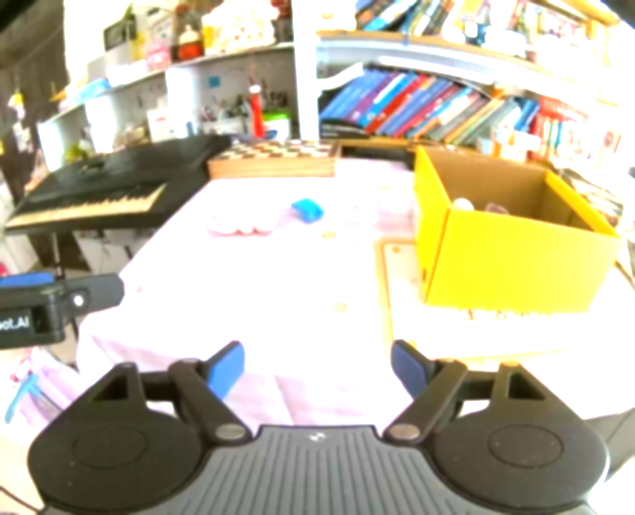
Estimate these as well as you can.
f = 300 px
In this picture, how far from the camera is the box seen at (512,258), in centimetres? 23.7
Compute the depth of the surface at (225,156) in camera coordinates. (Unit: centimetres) 59.5
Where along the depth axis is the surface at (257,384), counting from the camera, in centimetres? 25.2
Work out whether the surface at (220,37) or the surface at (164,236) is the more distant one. surface at (220,37)
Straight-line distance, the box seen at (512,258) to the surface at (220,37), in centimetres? 72.2
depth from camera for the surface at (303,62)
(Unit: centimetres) 53.7
